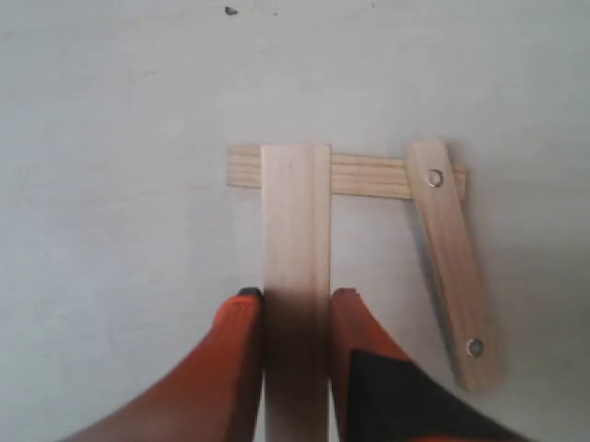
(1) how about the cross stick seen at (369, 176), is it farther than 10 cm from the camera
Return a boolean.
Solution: true
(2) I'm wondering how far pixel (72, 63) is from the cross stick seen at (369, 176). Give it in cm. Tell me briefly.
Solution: As the crow flies, the cross stick seen at (369, 176) to pixel (72, 63) is 14.0 cm.
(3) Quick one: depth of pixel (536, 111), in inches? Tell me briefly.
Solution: Looking through the camera, pixel (536, 111) is about 8.8 in away.
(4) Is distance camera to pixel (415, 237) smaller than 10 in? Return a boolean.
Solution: true
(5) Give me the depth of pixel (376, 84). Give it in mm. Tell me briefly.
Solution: From where the picture was taken, pixel (376, 84) is about 217 mm away.
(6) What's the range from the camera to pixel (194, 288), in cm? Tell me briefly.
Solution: The distance between the lens and pixel (194, 288) is 19.2 cm.
